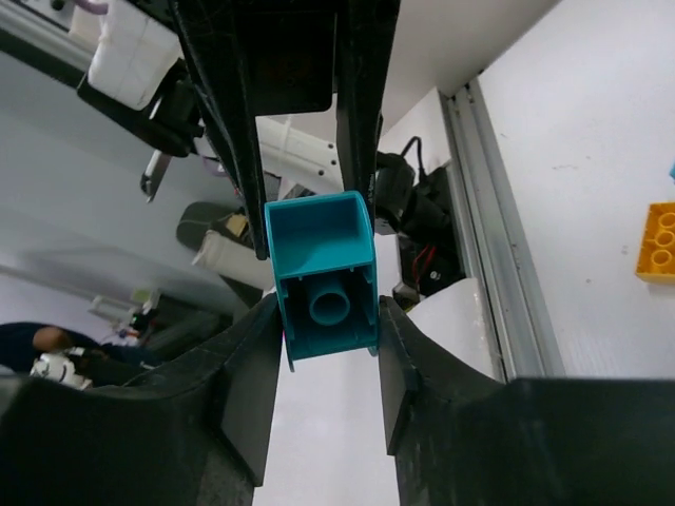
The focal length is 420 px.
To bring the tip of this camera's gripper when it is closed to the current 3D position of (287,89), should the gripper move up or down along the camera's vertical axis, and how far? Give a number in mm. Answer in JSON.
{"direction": "up", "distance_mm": 91}

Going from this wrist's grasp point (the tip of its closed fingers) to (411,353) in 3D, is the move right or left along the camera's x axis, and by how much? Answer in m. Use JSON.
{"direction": "right", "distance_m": 0.020}

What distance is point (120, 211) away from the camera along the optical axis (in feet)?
8.02

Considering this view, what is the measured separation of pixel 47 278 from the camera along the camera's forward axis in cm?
232.4

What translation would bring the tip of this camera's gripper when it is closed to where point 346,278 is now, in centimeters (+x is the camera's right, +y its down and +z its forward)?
(0.6, -0.9, -0.9)

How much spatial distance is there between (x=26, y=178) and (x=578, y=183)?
2.71m

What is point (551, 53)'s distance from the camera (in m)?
0.54

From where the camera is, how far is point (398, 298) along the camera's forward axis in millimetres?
610

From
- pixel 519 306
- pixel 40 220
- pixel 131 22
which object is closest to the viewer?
pixel 131 22

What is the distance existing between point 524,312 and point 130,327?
231.8 cm

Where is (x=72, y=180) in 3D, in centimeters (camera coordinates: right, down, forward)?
(-156.1, -39.3, 232.8)

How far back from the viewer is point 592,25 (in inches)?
19.64

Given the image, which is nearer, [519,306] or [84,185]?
[519,306]

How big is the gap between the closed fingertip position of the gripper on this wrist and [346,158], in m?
0.06

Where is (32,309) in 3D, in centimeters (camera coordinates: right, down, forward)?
(-171.7, 32.5, 223.2)

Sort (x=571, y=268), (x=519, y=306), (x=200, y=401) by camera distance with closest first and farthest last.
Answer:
(x=200, y=401) < (x=571, y=268) < (x=519, y=306)

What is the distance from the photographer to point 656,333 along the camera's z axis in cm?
32.0

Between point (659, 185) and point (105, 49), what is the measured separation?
492 millimetres

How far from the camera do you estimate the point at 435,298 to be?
52.2 cm

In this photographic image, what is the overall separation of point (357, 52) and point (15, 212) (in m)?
2.77

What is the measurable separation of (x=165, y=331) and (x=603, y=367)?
2238 millimetres

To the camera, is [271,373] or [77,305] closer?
[271,373]

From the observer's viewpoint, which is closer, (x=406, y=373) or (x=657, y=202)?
(x=406, y=373)

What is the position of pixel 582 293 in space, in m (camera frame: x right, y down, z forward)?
(0.219, 0.040, 0.380)

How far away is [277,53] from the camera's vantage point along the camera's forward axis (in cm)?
17.0

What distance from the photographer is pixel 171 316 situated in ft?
8.07

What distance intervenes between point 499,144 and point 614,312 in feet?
0.92
